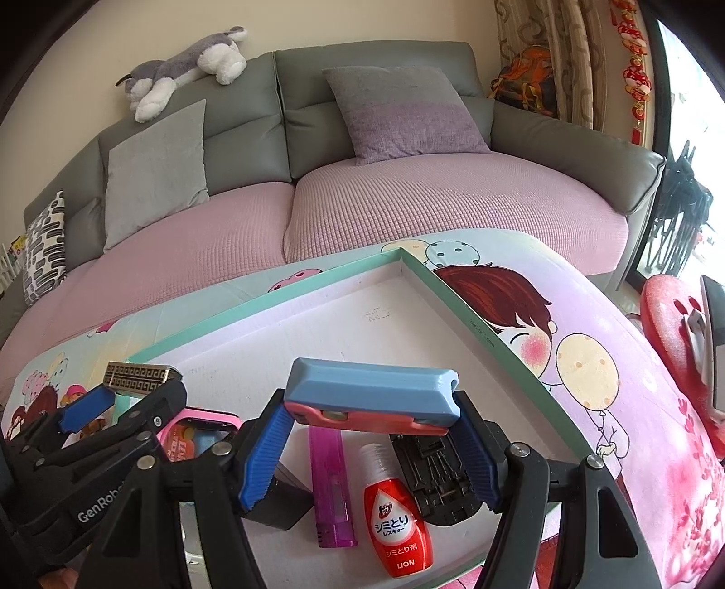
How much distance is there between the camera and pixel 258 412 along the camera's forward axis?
0.178 meters

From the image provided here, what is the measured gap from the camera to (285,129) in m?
0.716

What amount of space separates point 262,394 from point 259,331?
2.59 inches

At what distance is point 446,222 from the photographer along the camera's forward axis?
38.3 cm

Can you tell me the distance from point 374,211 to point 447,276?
20.3 centimetres

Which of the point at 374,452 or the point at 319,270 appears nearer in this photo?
the point at 374,452

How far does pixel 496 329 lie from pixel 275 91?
102.2 centimetres

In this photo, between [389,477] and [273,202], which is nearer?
[389,477]

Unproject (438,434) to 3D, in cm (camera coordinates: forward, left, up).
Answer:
(10.4, -2.9, -4.6)

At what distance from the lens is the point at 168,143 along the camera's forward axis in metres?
0.537

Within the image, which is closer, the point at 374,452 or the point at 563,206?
the point at 374,452

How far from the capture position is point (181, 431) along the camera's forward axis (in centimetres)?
14.5

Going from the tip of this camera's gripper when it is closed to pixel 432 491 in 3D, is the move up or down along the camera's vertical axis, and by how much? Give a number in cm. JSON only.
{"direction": "down", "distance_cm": 4.4}

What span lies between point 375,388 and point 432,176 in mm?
515

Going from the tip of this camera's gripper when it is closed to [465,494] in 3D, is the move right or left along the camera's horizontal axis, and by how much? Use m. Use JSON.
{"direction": "right", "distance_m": 0.045}

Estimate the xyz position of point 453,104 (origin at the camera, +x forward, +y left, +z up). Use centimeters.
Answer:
(61.4, -25.3, 63.7)

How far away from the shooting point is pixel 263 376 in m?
0.200

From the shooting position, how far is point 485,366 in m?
0.181

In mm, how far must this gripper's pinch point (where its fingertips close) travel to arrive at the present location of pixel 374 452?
34

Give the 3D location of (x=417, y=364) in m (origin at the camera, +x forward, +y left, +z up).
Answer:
(0.192, -0.035, -0.031)

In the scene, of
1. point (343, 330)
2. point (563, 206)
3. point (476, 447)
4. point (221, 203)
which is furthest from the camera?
point (221, 203)

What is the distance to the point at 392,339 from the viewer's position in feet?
0.693

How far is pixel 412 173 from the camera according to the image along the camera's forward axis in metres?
0.514

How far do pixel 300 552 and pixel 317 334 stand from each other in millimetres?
163

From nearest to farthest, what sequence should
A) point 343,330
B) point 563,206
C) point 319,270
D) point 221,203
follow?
1. point 343,330
2. point 319,270
3. point 563,206
4. point 221,203

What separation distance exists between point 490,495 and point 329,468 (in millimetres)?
98

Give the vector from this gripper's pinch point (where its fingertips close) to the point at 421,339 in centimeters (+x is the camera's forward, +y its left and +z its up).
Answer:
(7.9, -4.0, 2.2)
